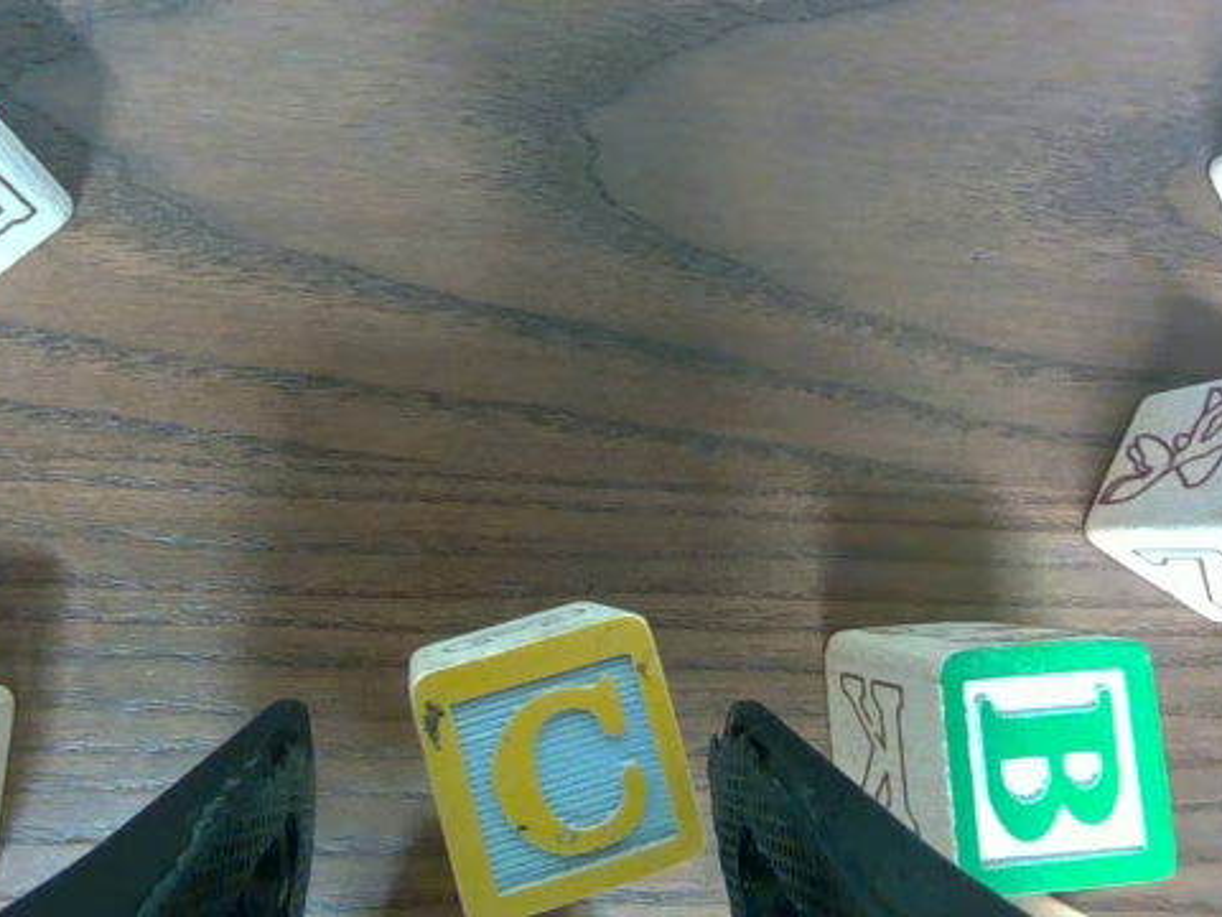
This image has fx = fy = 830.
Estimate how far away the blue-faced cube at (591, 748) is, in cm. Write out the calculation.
True size ≈ 2.9 cm
Opposite edges: (434, 792), (677, 724)
Size in the image = sqrt((677 - 434)^2 + (792 - 724)^2) = 252 px
Distance from the camera = focal length * true size / size in the image = 830 * 2.9 / 252 = 9.6 cm
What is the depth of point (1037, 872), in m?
0.101
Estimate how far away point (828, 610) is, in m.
0.134
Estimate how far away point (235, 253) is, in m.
0.129
